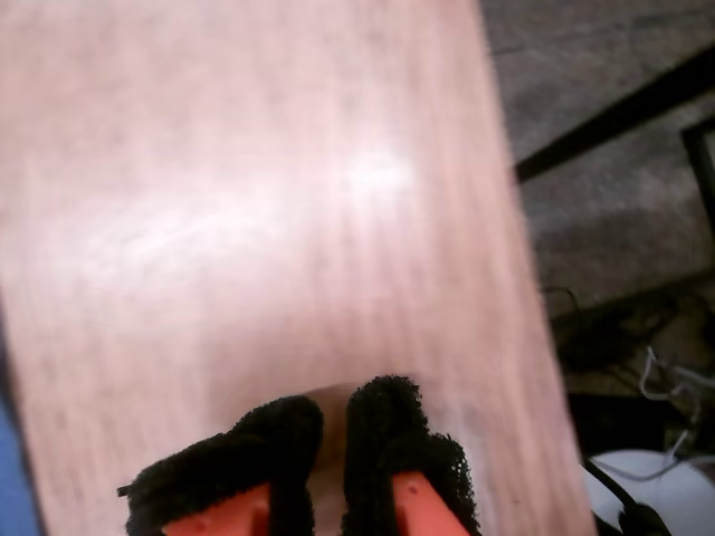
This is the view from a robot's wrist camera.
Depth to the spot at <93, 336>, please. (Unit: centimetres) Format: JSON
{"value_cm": 7.1}
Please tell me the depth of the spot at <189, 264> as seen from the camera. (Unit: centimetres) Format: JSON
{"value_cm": 7.2}
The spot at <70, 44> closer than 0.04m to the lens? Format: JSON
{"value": false}
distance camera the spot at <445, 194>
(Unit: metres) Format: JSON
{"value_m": 0.073}
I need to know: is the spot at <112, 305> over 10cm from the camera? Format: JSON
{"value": false}
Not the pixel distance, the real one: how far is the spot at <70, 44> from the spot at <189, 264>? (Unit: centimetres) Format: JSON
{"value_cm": 4.8}
